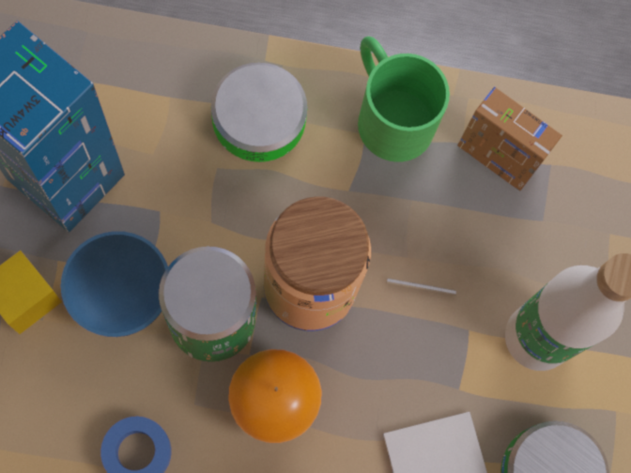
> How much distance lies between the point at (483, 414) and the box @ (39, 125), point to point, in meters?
approximately 0.440 m
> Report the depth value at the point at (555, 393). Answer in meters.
approximately 0.933 m
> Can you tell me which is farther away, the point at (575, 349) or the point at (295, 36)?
the point at (295, 36)
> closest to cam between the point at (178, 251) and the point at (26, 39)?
the point at (26, 39)
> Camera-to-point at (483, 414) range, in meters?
approximately 0.924 m
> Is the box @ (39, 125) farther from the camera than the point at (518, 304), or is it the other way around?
the point at (518, 304)
